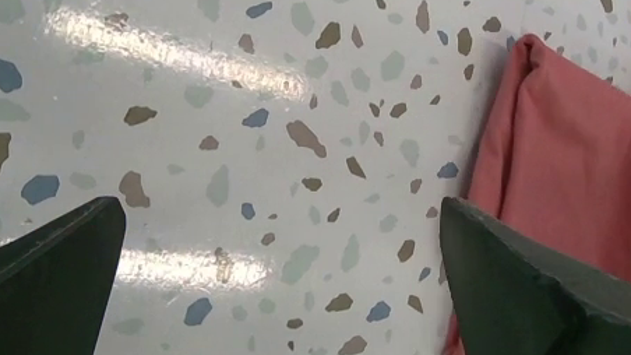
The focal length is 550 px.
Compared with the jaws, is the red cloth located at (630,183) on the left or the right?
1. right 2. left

1

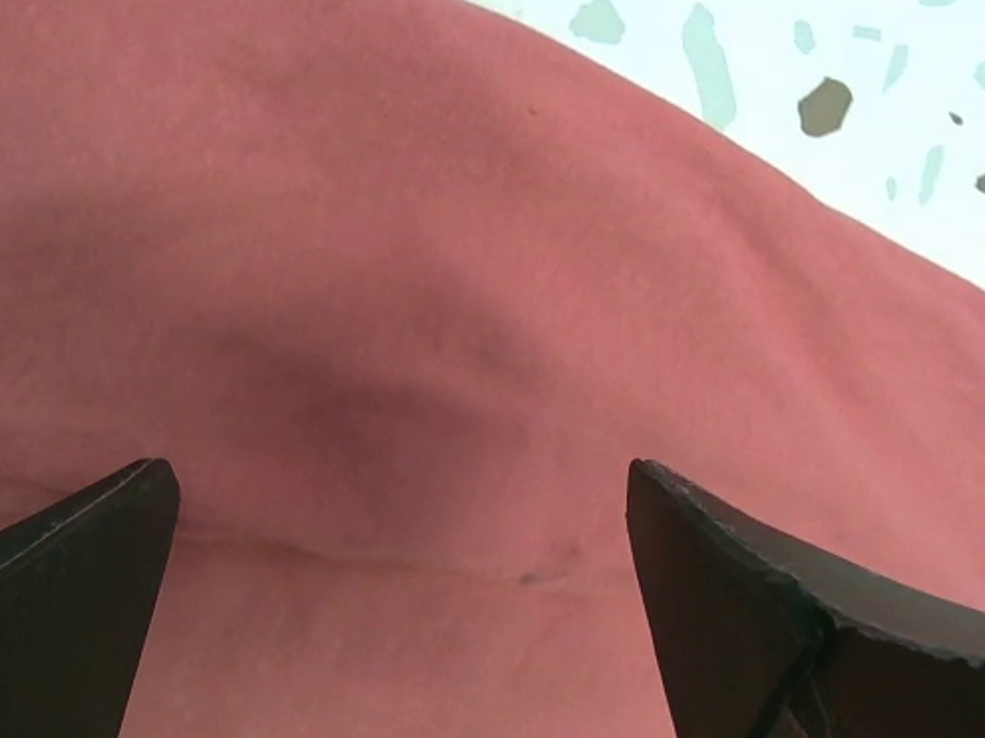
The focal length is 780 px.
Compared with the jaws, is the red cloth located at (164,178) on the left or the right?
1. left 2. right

1

